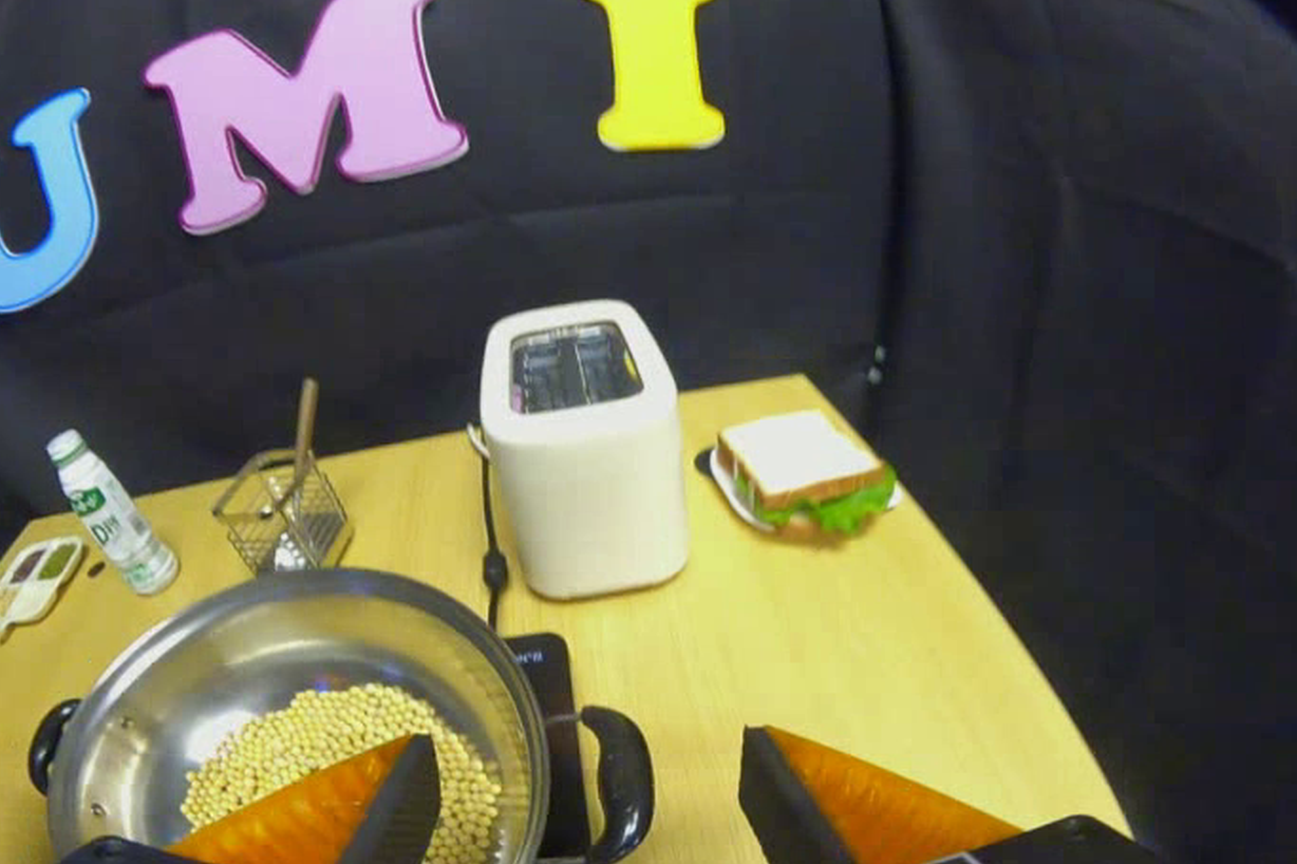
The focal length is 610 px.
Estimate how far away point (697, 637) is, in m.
0.391
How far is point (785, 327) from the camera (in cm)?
84.4
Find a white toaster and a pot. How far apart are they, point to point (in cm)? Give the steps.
White toaster: pixel (572, 386), depth ≈ 40.9 cm
Pot: pixel (312, 629), depth ≈ 31.7 cm
Offset in the image plane ≈ 22.5 cm
Depth offset = 40.9 - 31.7 = 9.2 cm
Total distance = √(offset in the image plane² + depth offset²) = √(22.5² + 9.2²) = 24.3 cm
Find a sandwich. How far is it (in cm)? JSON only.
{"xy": [809, 481], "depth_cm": 42.8}
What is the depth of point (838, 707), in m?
0.322
